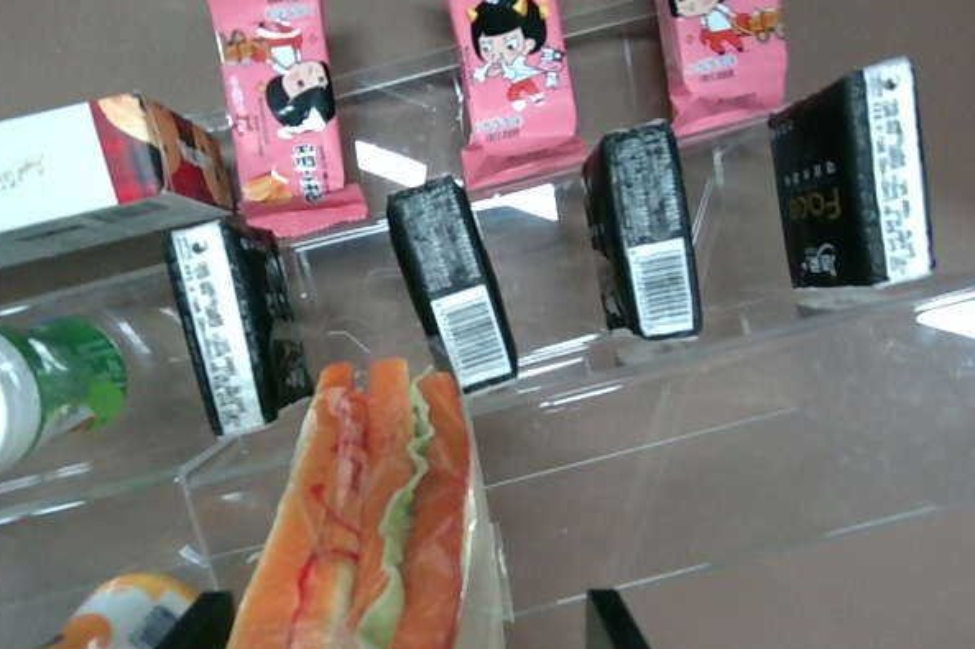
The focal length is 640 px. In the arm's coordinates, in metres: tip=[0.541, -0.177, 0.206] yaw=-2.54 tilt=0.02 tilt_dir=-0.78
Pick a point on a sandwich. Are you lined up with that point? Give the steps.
Sandwich: at (369, 531)
Where the gripper would land: (416, 599)
Gap right in the picture ≈ -0.010 m
Gap up in the picture ≈ 0.019 m
Picture right, in the arm's axes = (cos(yaw), sin(yaw)) = (cos(-2.54), sin(-2.54)) = (-0.824, -0.566)
Picture up, in the arm's axes = (-sin(yaw), cos(yaw)) = (0.566, -0.824)
Move = gap right * picture right + gap up * picture up = -0.010 * (-0.824, -0.566) + 0.019 * (0.566, -0.824) = (0.019, -0.010) m
Target = tip + move = (0.541, -0.177) + (0.019, -0.010) = (0.560, -0.187) m
Length of the move = sqrt(0.019^2 + (-0.010)^2) = 0.021 m
Lined up (within 0.02 m)? 0.021 >= 0.02, so no
